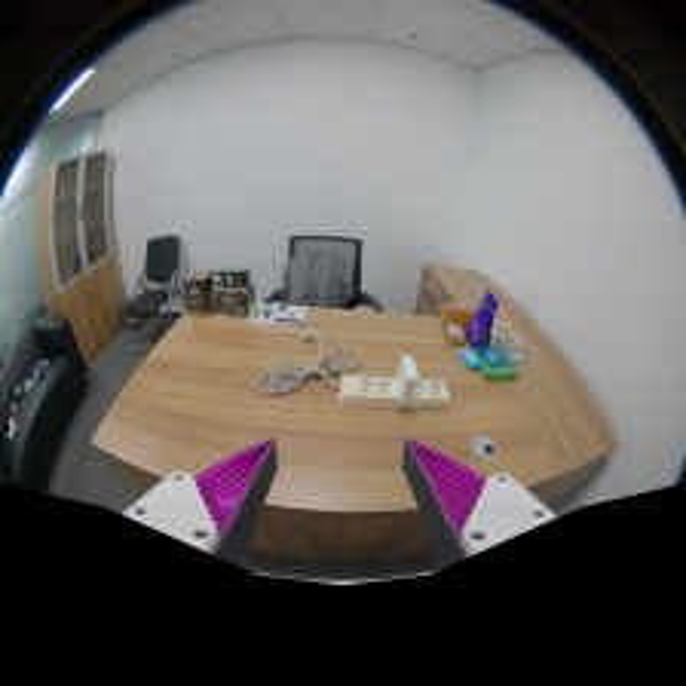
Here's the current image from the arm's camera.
Operator: Compute the norm of the vector from the teal box at (491,359) to the surface at (476,470). Measure in meters.
Robot: About 0.41 m.
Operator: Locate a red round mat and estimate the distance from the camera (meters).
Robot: Not in the image.
Operator: How much farther than the white power strip at (375,390) is the surface at (313,188) from the camera? Measure in meters.
Robot: About 1.04 m.
Operator: What depth would a depth sensor at the camera report for the black office chair at (344,249)? Measure in meters.
Robot: About 1.43 m.
Operator: Find a wooden desk. Give the pixel, then the depth in meters.
Robot: (246,414), 0.55 m
